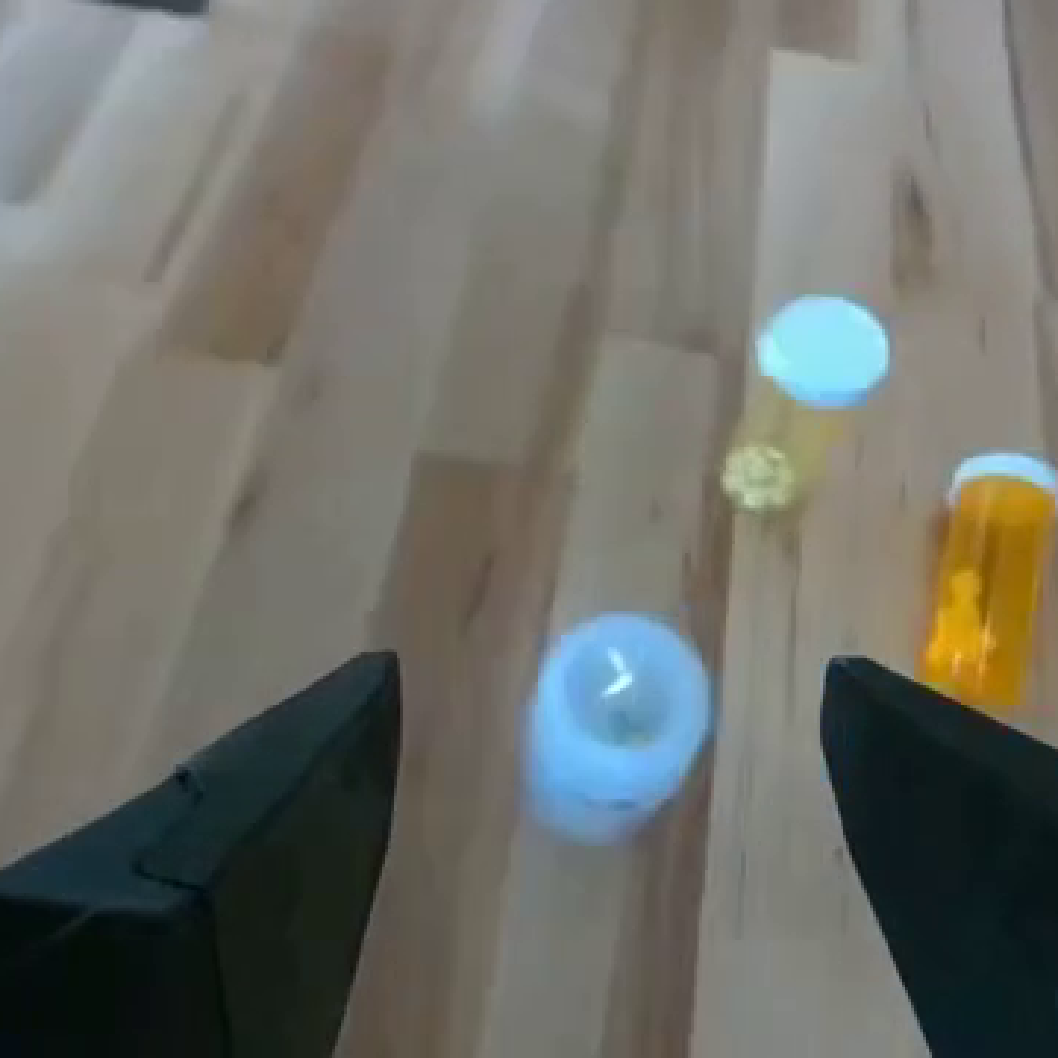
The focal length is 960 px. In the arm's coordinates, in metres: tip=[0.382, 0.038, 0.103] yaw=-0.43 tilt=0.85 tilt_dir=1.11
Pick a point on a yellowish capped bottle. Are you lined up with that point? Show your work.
Yellowish capped bottle: at (815, 374)
Where the gripper would land if lowered straight down: (569, 876)
Error right in the picture ≈ 0.051 m
Error up in the picture ≈ 0.094 m
Picture right, in the arm's axes = (cos(yaw), sin(yaw)) = (cos(-0.43), sin(-0.43)) = (0.909, -0.417)
Picture up, in the arm's axes = (-sin(yaw), cos(yaw)) = (0.417, 0.909)
Move = error right × picture right + error up × picture up = 0.051 × (0.909, -0.417) + 0.094 × (0.417, 0.909) = (0.086, 0.064) m
Goal = tip + move = (0.382, 0.038) + (0.086, 0.064) = (0.468, 0.102) m
Length of the move = √(0.086² + 0.064²) = 0.107 m
Lined up (within 0.02 m)? 0.107 ≥ 0.02, so no
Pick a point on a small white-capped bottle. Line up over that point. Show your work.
Small white-capped bottle: at (621, 724)
Where the gripper would land if lowered straight down: (569, 876)
Error right in the picture ≈ 0.006 m
Error up in the picture ≈ 0.017 m
Picture right, in the arm's axes = (cos(yaw), sin(yaw)) = (cos(-0.43), sin(-0.43)) = (0.909, -0.417)
Picture up, in the arm's axes = (-sin(yaw), cos(yaw)) = (0.417, 0.909)
Move = error right × picture right + error up × picture up = 0.006 × (0.909, -0.417) + 0.017 × (0.417, 0.909) = (0.013, 0.013) m
Goal = tip + move = (0.382, 0.038) + (0.013, 0.013) = (0.395, 0.051) m
Length of the move = √(0.013² + 0.013²) = 0.018 m
Lined up already (within 0.02 m)? 0.018 < 0.02, so yes
